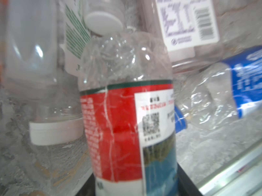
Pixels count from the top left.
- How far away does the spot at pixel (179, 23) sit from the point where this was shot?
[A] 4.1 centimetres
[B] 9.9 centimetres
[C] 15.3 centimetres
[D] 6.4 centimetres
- B
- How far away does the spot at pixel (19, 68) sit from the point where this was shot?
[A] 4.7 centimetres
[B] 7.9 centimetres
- B
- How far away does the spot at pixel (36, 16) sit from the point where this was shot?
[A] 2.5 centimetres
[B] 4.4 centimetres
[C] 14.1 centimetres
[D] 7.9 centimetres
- D
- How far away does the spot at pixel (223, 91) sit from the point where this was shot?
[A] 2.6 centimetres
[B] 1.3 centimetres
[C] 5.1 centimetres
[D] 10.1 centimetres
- D
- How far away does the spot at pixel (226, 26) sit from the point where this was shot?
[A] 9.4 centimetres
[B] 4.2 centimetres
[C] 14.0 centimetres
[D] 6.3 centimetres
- C
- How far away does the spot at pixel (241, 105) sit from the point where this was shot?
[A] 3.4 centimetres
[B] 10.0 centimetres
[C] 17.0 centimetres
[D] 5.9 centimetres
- B
